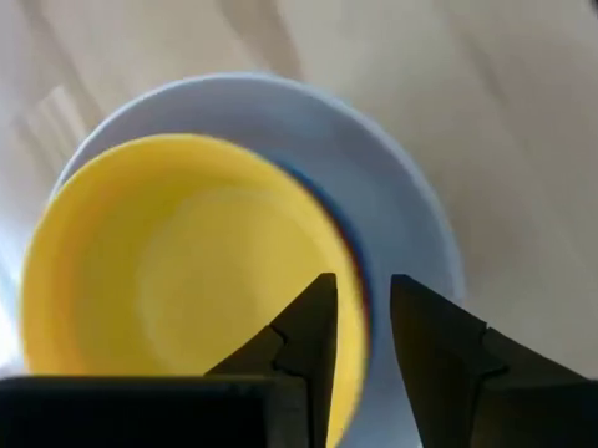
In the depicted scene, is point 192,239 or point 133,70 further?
point 133,70

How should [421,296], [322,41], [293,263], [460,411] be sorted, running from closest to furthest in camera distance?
[460,411] < [421,296] < [293,263] < [322,41]

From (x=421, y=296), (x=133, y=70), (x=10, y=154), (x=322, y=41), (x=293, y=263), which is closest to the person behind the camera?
(x=421, y=296)

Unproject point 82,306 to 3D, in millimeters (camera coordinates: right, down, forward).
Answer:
(-78, 30, 151)

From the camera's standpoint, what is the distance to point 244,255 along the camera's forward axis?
144mm

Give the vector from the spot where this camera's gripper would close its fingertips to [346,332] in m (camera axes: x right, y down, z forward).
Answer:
(-0.004, 0.011, 0.006)

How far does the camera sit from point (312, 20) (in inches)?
7.57

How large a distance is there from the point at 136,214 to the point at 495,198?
14.9 centimetres

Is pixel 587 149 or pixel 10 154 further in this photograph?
pixel 10 154

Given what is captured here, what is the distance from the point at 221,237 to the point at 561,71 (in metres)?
0.16

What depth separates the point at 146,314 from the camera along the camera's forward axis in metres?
0.16

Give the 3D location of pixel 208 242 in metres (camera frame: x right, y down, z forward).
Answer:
(-0.032, 0.007, 0.147)

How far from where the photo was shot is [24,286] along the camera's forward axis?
5.67 inches

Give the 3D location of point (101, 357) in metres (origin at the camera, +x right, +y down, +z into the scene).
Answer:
(-0.072, 0.049, 0.152)

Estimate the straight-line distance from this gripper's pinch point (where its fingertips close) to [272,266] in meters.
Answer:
0.04

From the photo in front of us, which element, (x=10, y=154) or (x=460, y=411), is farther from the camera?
(x=10, y=154)

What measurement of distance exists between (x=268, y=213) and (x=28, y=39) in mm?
192

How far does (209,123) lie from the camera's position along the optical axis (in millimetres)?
150

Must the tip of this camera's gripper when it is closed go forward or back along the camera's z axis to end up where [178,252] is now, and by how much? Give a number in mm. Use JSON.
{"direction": "forward", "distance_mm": 42}

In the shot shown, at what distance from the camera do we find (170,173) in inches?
5.38

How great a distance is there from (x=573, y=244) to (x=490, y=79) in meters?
0.08

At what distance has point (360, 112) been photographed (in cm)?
18.7

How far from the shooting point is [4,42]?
234 mm

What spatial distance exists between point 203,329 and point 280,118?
0.08 metres

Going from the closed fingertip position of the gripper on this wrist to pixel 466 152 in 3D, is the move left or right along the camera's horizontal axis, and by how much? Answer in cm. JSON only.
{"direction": "right", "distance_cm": 5.8}

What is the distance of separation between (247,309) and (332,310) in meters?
0.07

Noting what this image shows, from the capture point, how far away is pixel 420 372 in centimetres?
7.6
